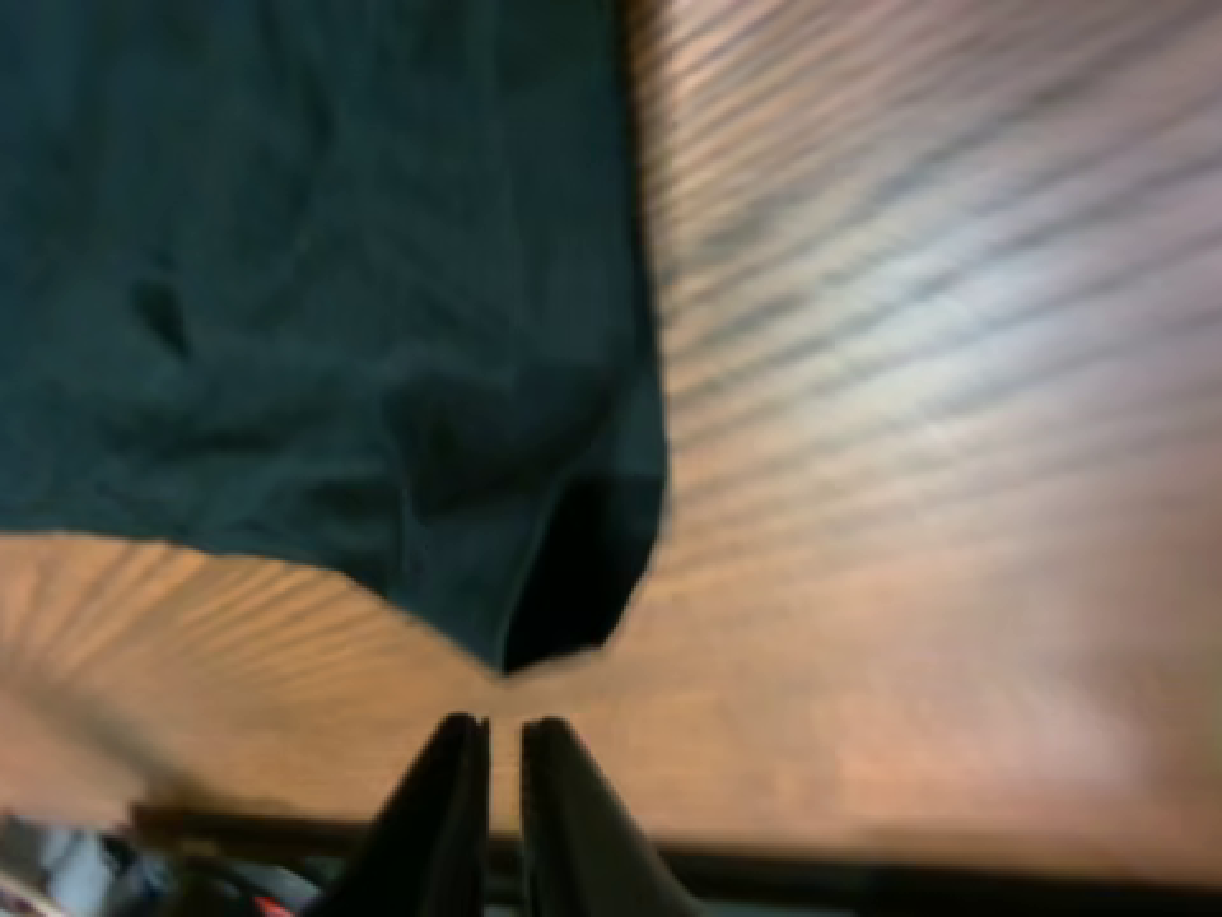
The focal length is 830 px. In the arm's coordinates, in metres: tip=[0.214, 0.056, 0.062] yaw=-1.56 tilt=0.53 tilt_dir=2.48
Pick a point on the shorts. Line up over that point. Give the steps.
Shorts: at (204, 304)
Spot straight below the gripper: (653, 354)
Error right in the picture ~ -0.089 m
Error up in the picture ~ -0.008 m (measured in the arm's xy plane; from this camera angle, the point appears above the landing spot)
Picture right, in the arm's axes = (cos(yaw), sin(yaw)) = (cos(-1.56), sin(-1.56)) = (0.011, -1.000)
Picture up, in the arm's axes = (-sin(yaw), cos(yaw)) = (1.000, 0.011)
Move = error right * picture right + error up * picture up = -0.089 * (0.011, -1.000) + (-0.008) * (1.000, 0.011) = (-0.009, 0.089) m
Goal = tip + move = (0.214, 0.056) + (-0.009, 0.089) = (0.205, 0.145) m
Distance to move = sqrt((-0.009)**2 + 0.089**2) = 0.089 m
Lined up to begin with (within 0.02 m)? 0.089 >= 0.02, so no
